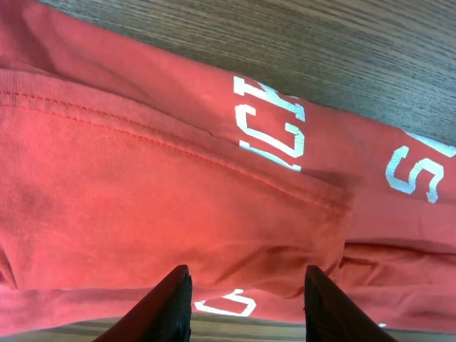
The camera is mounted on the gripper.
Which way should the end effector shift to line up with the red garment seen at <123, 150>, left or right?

left

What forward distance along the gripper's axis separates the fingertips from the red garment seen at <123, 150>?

about 76 millimeters

